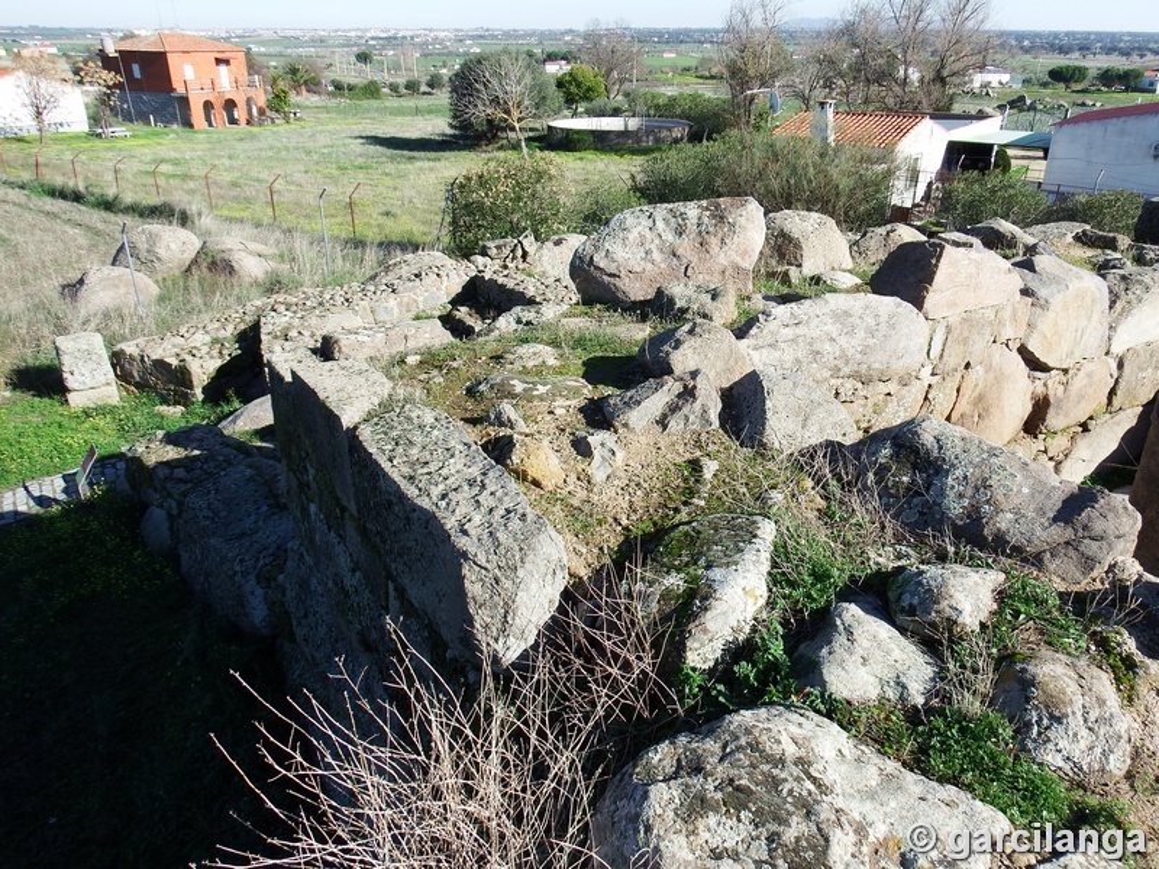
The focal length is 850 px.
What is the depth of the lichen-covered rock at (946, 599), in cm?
293.8
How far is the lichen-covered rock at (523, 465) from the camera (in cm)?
380.9
